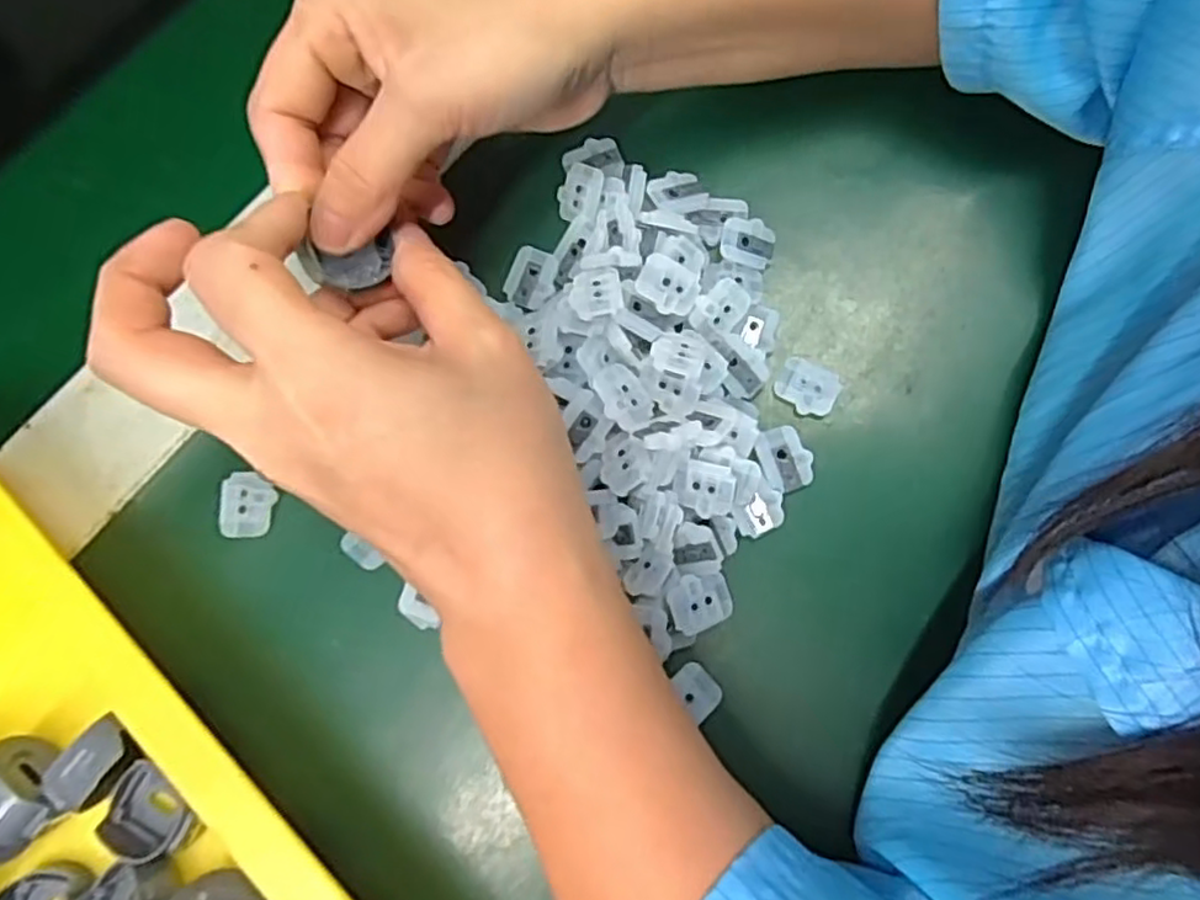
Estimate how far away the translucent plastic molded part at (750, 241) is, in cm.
28.2
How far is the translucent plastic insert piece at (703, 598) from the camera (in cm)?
25.1
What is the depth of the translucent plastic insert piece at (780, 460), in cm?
26.4
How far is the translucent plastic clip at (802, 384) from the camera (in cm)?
27.3
